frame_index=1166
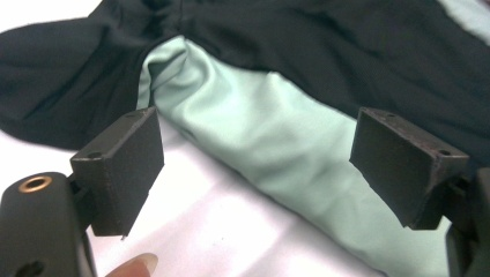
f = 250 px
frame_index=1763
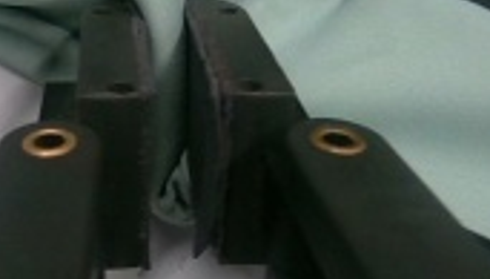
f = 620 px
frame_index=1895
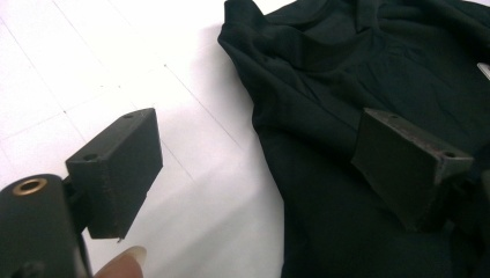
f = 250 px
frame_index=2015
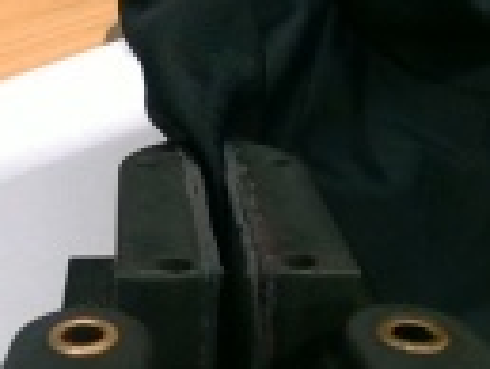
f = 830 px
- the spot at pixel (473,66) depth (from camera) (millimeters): 185
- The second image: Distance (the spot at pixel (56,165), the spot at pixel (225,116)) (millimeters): 24
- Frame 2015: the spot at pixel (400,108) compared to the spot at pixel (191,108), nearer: spot at pixel (191,108)
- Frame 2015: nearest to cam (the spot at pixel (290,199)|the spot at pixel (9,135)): spot at pixel (290,199)
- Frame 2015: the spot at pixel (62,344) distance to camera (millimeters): 76
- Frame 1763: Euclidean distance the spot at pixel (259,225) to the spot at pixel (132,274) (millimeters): 24
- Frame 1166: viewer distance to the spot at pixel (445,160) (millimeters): 62
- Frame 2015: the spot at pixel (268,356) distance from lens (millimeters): 87
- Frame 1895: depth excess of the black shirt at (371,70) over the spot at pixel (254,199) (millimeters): 40
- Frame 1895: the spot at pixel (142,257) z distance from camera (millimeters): 106
